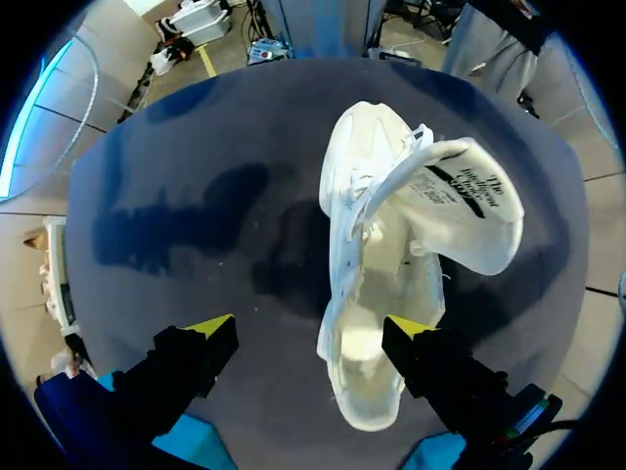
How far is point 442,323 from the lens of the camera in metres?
0.204

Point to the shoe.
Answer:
(377,294)

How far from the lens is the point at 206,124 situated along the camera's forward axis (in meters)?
0.234

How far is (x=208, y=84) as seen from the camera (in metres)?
0.235

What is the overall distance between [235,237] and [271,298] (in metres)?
0.082

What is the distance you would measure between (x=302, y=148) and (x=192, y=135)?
171 mm

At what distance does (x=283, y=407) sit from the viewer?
230 millimetres

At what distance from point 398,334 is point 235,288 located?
0.198m

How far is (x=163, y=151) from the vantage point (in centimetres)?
24.4

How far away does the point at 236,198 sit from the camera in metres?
0.229

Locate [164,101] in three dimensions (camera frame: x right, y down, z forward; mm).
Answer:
(-272, -259, 247)

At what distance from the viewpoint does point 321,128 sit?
0.715ft

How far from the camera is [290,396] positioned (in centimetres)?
22.9

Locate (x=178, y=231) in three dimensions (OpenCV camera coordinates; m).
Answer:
(-0.180, -0.011, 0.240)

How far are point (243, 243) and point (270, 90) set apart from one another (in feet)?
0.683

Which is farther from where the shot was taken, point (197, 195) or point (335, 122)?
point (197, 195)
